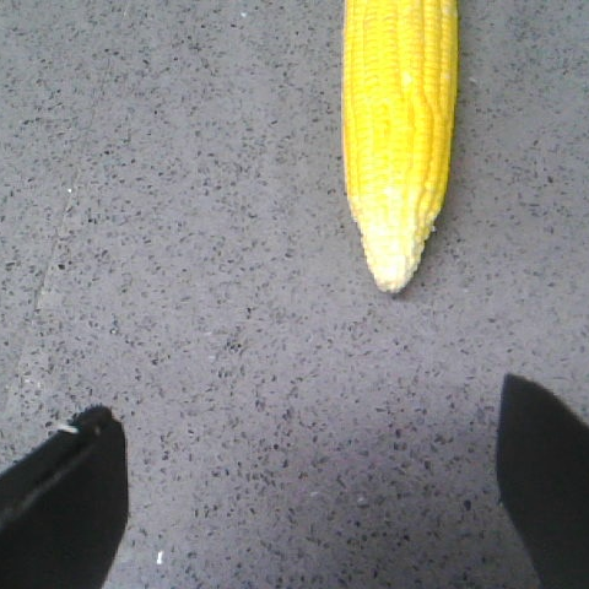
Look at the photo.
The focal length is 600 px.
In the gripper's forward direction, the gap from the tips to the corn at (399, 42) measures 17.0 centimeters.
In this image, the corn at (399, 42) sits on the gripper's right.
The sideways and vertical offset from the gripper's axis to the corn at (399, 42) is 3.5 centimeters to the right and 7.5 centimeters up.
